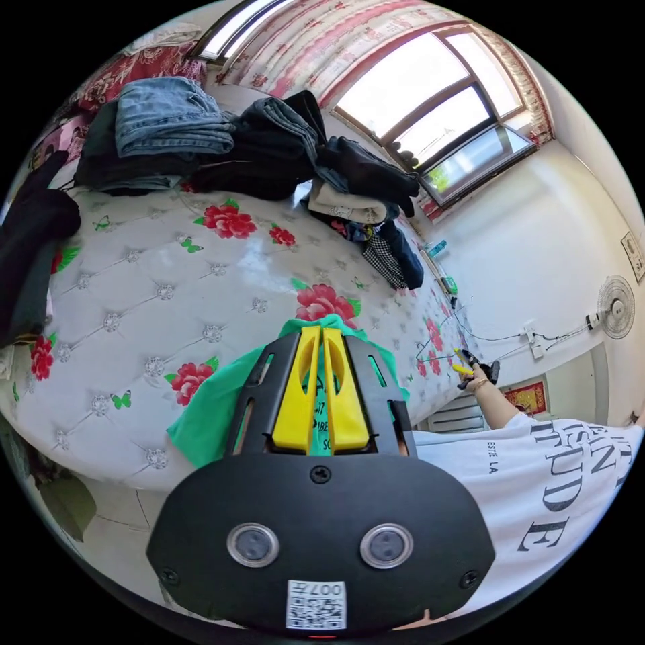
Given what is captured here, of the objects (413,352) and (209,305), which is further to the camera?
(413,352)

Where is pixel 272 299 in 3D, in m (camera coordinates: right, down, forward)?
(-0.147, -0.080, 0.510)

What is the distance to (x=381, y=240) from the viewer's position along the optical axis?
0.870m

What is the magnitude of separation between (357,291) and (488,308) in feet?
6.676

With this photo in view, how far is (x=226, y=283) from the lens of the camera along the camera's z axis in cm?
44.3

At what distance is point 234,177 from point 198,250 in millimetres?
348

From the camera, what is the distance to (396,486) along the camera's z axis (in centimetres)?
4.3

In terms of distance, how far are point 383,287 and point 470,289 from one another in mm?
1798

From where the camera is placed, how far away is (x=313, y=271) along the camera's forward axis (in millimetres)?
663

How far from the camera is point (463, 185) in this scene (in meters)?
1.536

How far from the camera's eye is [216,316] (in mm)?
398

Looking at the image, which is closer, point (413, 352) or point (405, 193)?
point (405, 193)

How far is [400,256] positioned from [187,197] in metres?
0.948

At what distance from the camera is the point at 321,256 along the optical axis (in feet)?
2.395

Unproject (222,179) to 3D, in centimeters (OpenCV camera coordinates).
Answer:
(-36.9, -53.4, 48.8)

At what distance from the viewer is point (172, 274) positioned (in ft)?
1.175

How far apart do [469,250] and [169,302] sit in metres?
2.816

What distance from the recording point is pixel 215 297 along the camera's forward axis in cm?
41.3

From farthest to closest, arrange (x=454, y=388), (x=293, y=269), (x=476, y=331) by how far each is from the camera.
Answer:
1. (x=476, y=331)
2. (x=454, y=388)
3. (x=293, y=269)

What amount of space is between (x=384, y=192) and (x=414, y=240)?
1.499m

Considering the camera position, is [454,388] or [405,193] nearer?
[405,193]

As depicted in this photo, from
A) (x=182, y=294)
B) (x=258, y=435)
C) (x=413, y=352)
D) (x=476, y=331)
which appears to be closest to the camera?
(x=258, y=435)

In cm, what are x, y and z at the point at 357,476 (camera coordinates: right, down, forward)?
(1.0, 4.5, 4.6)
